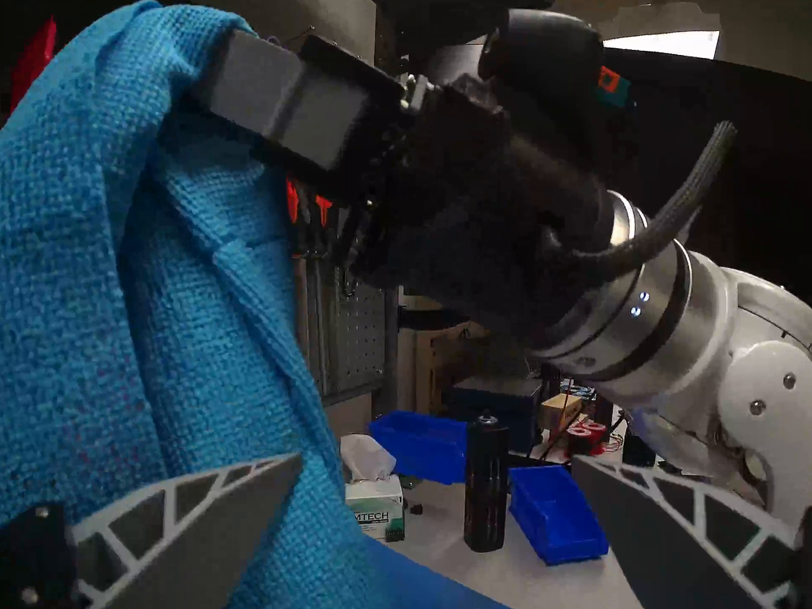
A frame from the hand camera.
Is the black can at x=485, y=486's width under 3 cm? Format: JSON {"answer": false}
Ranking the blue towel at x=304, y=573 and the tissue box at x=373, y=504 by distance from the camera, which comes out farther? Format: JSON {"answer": "tissue box"}
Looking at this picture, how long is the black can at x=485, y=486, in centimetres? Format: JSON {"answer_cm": 22.0}
